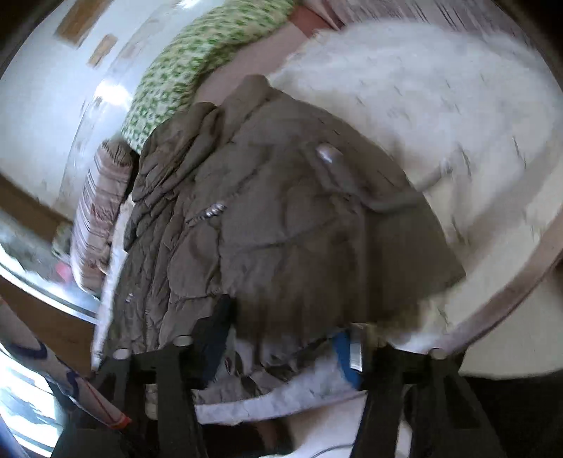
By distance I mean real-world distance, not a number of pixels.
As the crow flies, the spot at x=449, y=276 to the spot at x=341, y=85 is 0.28 m.
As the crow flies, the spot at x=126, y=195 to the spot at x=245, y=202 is 0.91 m.
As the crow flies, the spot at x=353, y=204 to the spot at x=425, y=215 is 0.04 m.
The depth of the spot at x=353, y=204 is 0.10 m.
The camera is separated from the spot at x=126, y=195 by 0.78 m.
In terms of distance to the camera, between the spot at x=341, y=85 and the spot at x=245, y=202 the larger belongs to the spot at x=341, y=85.
